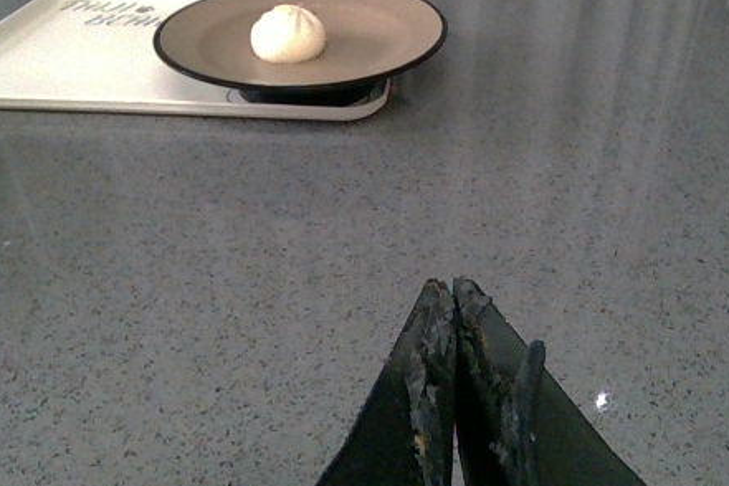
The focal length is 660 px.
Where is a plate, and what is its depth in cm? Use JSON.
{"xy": [382, 28], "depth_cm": 55.7}
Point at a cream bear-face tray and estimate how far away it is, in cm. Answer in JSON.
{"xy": [73, 50], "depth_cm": 59.2}
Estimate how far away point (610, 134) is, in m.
0.47
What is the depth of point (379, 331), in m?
0.31
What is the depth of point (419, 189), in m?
0.41
